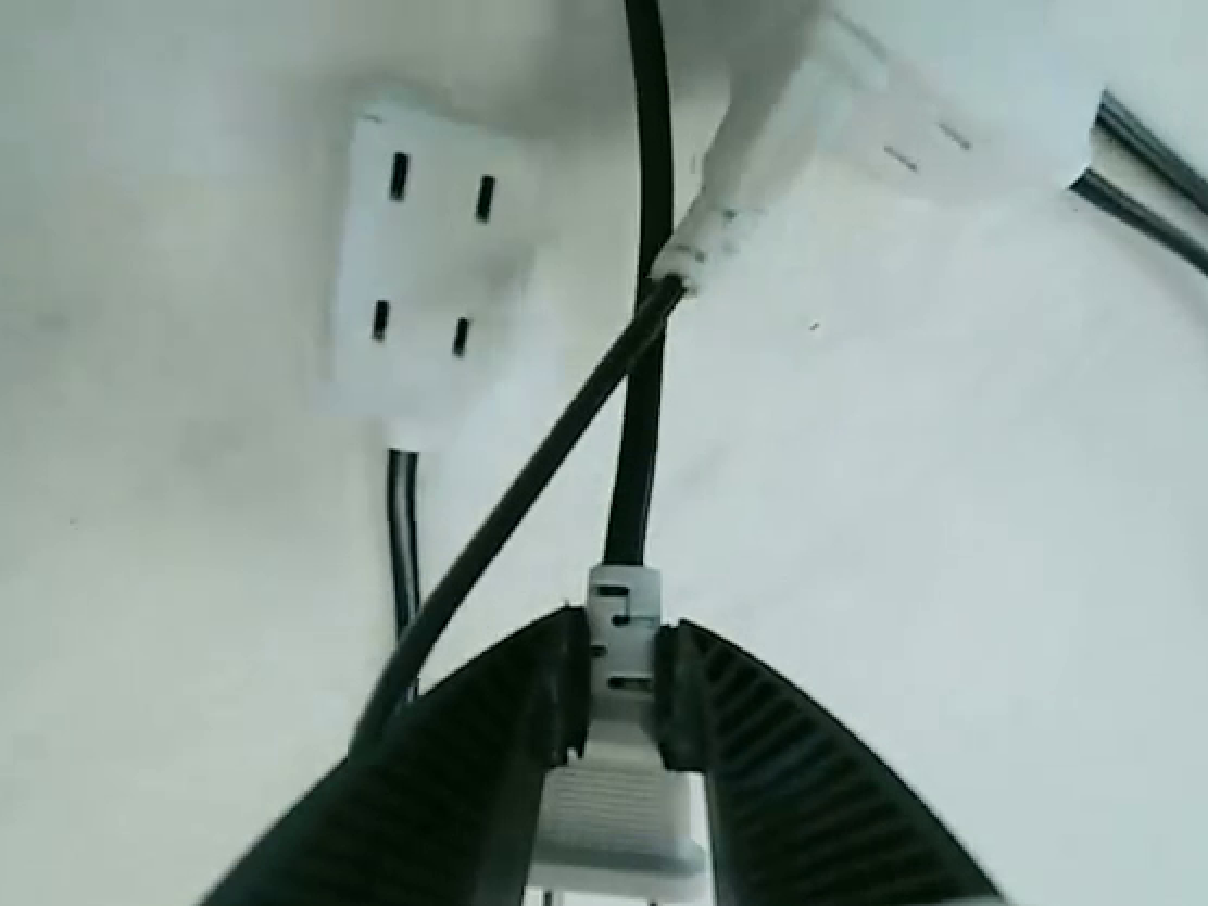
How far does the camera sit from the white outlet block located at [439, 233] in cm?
The camera sees the white outlet block located at [439, 233] at a depth of 14.6 centimeters.
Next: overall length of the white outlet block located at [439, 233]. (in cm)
Judging from the image, the white outlet block located at [439, 233] is about 5.5 centimeters long.
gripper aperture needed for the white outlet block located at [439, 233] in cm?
In reality, the white outlet block located at [439, 233] is 2.8 centimeters wide.
